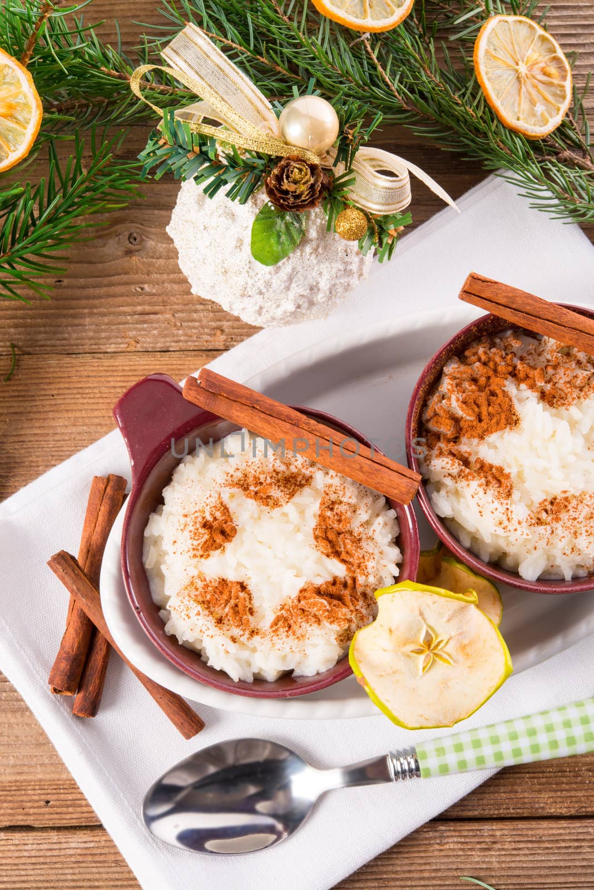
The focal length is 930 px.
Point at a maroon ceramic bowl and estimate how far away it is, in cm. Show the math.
Pixel: (151, 473)
Endpoints: (133, 387), (298, 694)
Span in the image = √((298 − 133)² + (694 − 387)²) = 349 px
Actual span ≈ 12.9 cm
Depth = focal length × actual span ÷ span in the image = 930 × 12.9 ÷ 349 = 34.4 cm
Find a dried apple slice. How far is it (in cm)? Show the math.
Pixel: (429, 656)
Endpoints: (354, 636), (507, 676)
Span in the image = √((507 − 354)² + (676 − 636)²) = 158 px
Actual span ≈ 5.6 cm
Depth = focal length × actual span ÷ span in the image = 930 × 5.6 ÷ 158 = 33.0 cm
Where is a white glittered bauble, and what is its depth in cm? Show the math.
Pixel: (251, 280)
Endpoints: (167, 228), (347, 292)
Span in the image = √((347 − 167)² + (292 − 228)²) = 191 px
Actual span ≈ 6.9 cm
Depth = focal length × actual span ÷ span in the image = 930 × 6.9 ÷ 191 = 33.6 cm
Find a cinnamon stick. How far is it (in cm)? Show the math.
Pixel: (301, 434)
Endpoints: (187, 379), (416, 489)
Span in the image = √((416 − 187)² + (489 − 379)²) = 254 px
Actual span ≈ 9.4 cm
Depth = focal length × actual span ÷ span in the image = 930 × 9.4 ÷ 254 = 34.4 cm
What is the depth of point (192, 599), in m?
0.34
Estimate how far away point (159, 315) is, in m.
0.40
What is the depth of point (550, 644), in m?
0.36
